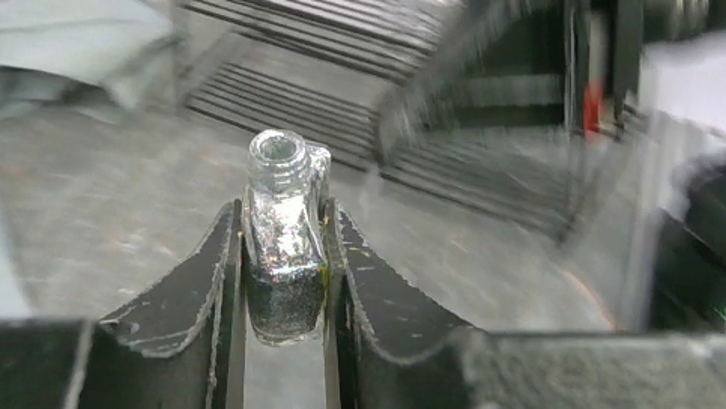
estimated width of the small bottle near (289,170) = 1.5 cm
the small bottle near (289,170) longest dimension = 4.3 cm
